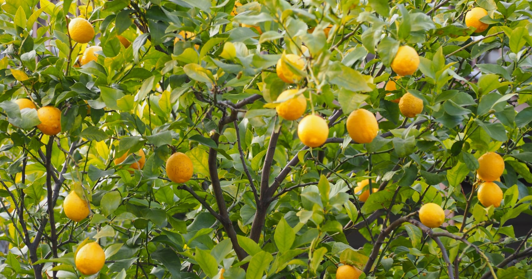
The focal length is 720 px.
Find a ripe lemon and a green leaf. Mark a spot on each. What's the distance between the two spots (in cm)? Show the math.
Ripe lemon: pixel (362, 126), depth ≈ 144.2 cm
Green leaf: pixel (348, 78), depth ≈ 128.6 cm
Offset in the image plane ≈ 9.6 cm
Depth offset = 144.2 - 128.6 = 15.6 cm
Distance = √(offset in the image plane² + depth offset²) = √(9.6² + 15.6²) = 18.3 cm
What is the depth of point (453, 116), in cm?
164.4
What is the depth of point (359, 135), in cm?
145.0
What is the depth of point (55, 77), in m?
1.729
